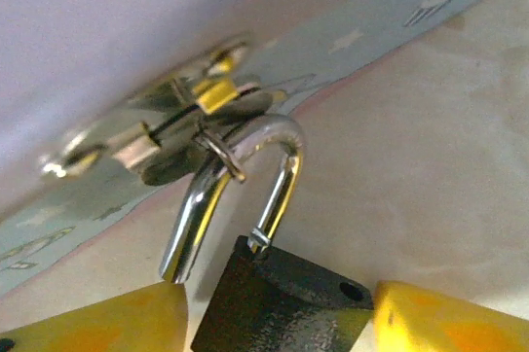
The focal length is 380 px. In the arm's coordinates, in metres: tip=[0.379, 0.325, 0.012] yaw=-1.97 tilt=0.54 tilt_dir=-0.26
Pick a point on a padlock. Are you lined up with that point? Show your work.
Padlock: at (284, 317)
Spot straight below the gripper: (282, 300)
Gap right in the image: about 0.000 m
Gap up in the image: about -0.001 m
Image right, in the arm's axes = (cos(yaw), sin(yaw)) = (cos(-1.97), sin(-1.97)) = (-0.389, -0.921)
Image up, in the arm's axes = (-sin(yaw), cos(yaw)) = (0.921, -0.389)
Move = gap right * image right + gap up * image up = 0.000 * (-0.389, -0.921) + (-0.001) * (0.921, -0.389) = (-0.001, 0.000) m
Target = tip + move = (0.379, 0.325) + (-0.001, 0.000) = (0.378, 0.325) m
Distance to move = sqrt((-0.001)^2 + 0.000^2) = 0.001 m
Lined up (within 0.02 m)? 0.001 < 0.02, so yes
